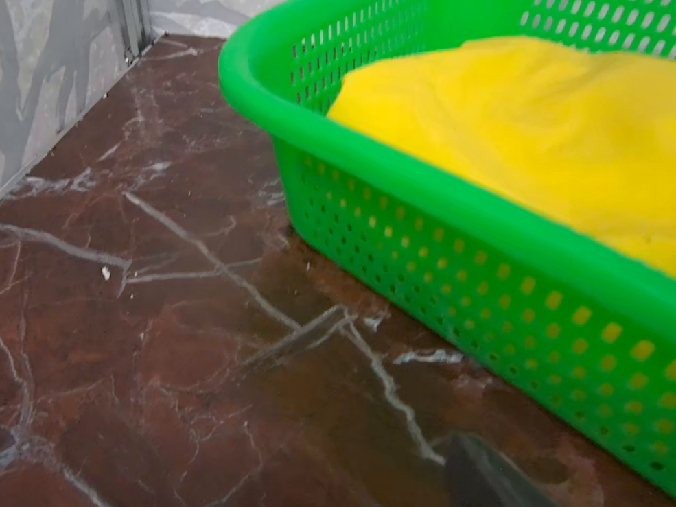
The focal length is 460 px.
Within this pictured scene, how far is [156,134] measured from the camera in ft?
1.017

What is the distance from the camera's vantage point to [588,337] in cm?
16.9

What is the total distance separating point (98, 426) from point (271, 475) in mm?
72

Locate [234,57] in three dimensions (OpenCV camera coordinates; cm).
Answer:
(-4.4, -7.9, 18.7)

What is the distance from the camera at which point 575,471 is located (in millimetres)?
203

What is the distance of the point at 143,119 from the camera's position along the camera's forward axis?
31.8cm

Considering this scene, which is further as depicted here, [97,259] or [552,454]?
[97,259]

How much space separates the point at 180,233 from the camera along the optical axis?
25.1 centimetres

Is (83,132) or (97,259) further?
(83,132)

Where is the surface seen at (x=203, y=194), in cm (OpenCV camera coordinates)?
(-8.4, -3.4, 27.4)

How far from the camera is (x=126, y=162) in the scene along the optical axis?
0.937ft

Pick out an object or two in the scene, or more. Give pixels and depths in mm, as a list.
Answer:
- basket [558,333]: 176 mm
- shorts [628,147]: 190 mm

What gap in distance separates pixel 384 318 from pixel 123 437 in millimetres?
126

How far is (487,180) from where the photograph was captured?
0.171 meters

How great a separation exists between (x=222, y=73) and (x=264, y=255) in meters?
0.099

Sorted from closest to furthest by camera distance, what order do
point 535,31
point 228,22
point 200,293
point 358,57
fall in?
point 200,293
point 358,57
point 535,31
point 228,22

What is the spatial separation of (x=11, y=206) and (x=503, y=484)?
0.927 feet

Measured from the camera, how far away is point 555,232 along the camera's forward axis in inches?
5.34
